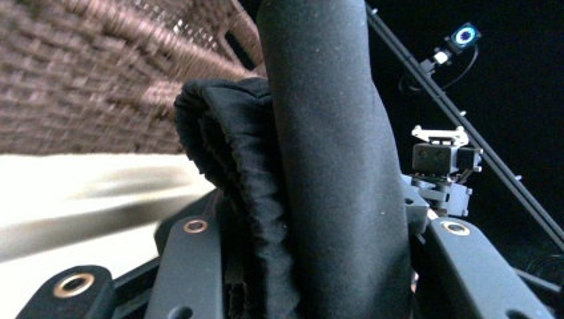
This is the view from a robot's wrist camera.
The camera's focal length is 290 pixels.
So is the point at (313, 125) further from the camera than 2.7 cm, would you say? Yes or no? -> yes
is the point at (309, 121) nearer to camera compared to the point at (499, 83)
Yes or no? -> yes
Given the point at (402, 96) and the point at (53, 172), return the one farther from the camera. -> the point at (402, 96)
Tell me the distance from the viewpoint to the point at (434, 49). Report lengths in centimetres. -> 114.4 cm
